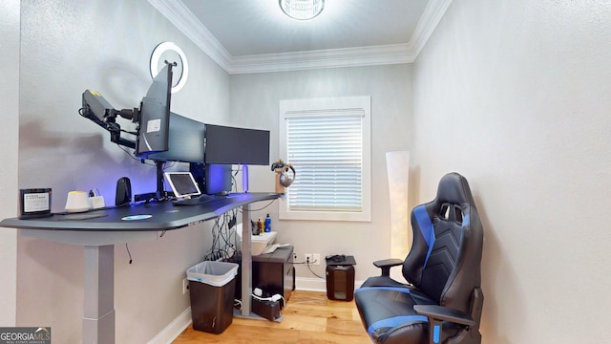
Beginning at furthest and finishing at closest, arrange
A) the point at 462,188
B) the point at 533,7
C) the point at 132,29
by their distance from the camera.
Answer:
1. the point at 132,29
2. the point at 462,188
3. the point at 533,7

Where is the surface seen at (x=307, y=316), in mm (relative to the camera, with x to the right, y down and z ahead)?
(22, 1333, 2156)

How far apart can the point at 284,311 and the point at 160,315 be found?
105 centimetres

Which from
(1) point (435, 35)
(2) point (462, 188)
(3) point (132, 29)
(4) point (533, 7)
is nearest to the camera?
(4) point (533, 7)

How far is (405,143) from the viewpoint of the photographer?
8.58ft

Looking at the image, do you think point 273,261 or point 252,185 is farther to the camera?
point 252,185

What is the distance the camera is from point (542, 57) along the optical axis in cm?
92

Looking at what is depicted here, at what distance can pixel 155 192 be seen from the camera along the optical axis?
173cm

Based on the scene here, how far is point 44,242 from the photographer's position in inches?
42.0

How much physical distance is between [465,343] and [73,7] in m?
2.51

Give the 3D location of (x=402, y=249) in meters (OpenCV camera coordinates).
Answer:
(0.95, 0.76, 2.29)

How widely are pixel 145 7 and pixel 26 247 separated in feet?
5.40

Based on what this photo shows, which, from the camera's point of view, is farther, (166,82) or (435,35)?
(435,35)

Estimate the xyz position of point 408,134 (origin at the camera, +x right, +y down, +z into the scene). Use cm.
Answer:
(115, -42, 261)

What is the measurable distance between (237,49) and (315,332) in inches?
115

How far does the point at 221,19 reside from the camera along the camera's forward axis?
2102 millimetres

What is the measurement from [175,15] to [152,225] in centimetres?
192

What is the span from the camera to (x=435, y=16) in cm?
194

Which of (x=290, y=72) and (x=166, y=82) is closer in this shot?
(x=166, y=82)

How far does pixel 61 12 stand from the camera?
1142 millimetres

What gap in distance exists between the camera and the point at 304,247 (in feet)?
9.02

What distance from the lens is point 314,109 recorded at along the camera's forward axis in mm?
2746

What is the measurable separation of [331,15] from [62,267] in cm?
248
